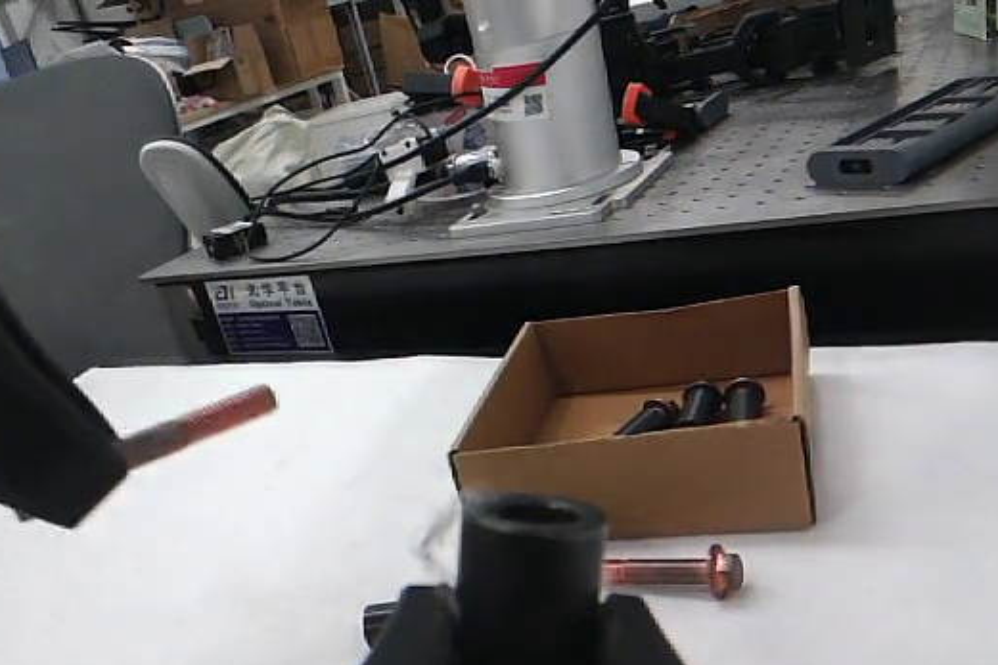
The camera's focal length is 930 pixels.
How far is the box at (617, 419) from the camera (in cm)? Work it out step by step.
Physical size ≈ 14.9 cm
Opposite edges: (462, 429), (810, 408)
Size in pixels = √((810 − 462)² + (429 − 408)²) = 349 px
Distance from the camera = focal length × physical size / size in pixels = 930 × 14.9 / 349 = 39.7 cm
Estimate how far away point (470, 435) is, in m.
0.415
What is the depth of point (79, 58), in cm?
106.5
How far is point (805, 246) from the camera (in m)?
0.546
